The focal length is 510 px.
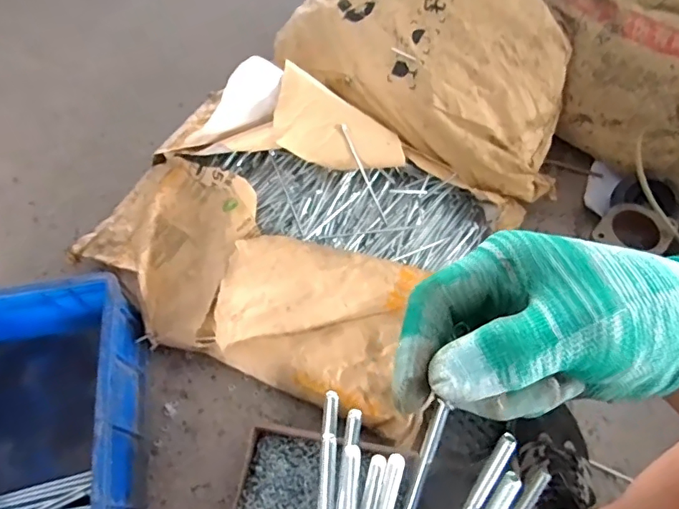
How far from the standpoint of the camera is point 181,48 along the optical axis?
3.826ft

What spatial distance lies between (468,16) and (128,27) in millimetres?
807

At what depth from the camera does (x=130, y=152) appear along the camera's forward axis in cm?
101.7

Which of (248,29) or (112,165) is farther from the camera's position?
(248,29)

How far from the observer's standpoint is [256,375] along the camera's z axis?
2.611 ft

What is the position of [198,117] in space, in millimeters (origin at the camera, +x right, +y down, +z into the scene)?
(-251, -250, 937)

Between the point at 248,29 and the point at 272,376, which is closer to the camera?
the point at 272,376

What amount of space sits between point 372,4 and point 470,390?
0.852 meters

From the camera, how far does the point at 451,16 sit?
0.848 metres

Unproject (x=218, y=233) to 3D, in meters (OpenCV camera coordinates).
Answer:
(-0.189, -0.034, 0.829)

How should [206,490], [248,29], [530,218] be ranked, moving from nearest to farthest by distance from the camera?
[206,490] < [530,218] < [248,29]

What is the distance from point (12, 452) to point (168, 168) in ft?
1.559

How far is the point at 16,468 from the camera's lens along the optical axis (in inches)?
30.45

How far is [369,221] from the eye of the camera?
2.933 feet

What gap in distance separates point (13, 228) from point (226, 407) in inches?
20.14

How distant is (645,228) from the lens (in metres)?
0.816

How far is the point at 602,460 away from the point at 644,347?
2.205 ft

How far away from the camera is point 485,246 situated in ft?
0.758

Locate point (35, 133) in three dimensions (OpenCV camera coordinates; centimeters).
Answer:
(-60.0, -24.3, 106.3)

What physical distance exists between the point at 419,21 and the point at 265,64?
10.99 inches

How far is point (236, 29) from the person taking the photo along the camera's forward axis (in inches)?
45.83

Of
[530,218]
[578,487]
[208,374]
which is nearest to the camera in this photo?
[578,487]

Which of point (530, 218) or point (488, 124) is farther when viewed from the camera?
point (530, 218)
